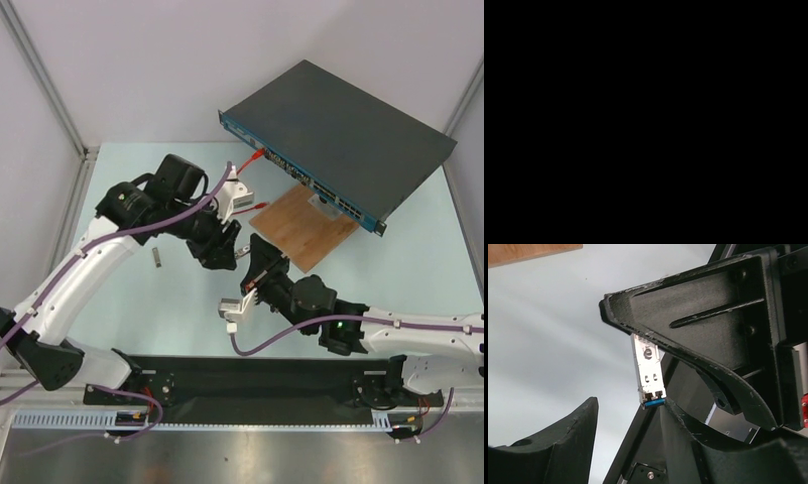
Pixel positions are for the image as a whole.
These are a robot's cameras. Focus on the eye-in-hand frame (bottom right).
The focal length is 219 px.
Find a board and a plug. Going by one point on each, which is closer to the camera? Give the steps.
Board: pixel (507, 251), depth ~ 33.1 cm
Plug: pixel (647, 365), depth ~ 12.4 cm
Depths: 12.4 < 33.1
Closer: plug
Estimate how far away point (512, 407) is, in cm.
36.9
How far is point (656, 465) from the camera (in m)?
0.454
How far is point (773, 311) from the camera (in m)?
0.116
